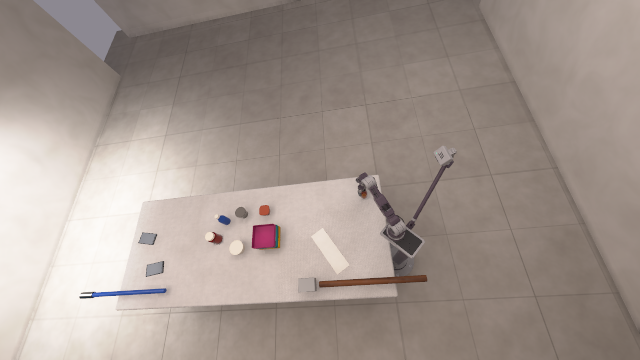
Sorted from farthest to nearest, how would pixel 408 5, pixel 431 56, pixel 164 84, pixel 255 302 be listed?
1. pixel 164 84
2. pixel 408 5
3. pixel 431 56
4. pixel 255 302

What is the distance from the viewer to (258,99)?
375.6 centimetres

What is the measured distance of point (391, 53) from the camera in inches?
144.11

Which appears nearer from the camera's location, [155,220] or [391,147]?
[155,220]

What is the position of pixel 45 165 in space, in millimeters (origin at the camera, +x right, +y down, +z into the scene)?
(-3618, -191, 3301)

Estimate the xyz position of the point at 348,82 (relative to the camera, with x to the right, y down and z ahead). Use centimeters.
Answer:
(40.8, -139.5, 358.3)

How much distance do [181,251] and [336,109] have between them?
247.6 centimetres

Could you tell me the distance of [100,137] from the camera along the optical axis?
4.025m

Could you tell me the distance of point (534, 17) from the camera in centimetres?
270.6

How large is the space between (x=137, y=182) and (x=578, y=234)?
5.158m

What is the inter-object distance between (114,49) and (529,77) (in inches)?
273.91

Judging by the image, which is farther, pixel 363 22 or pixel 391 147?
pixel 363 22

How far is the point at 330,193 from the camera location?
2.159 meters

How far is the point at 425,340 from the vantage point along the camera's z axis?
2.237 meters

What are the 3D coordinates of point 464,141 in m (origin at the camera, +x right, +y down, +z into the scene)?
(1.686, -0.449, 2.922)

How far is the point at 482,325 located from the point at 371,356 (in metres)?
1.018

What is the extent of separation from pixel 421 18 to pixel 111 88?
528.7 centimetres

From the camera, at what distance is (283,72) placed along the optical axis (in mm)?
3891

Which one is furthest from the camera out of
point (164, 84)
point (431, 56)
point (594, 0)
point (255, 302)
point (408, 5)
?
point (164, 84)

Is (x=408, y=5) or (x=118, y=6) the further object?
(x=118, y=6)

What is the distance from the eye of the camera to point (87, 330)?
9.207 ft

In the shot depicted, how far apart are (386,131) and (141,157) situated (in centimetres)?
352.8

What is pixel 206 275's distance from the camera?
2061mm
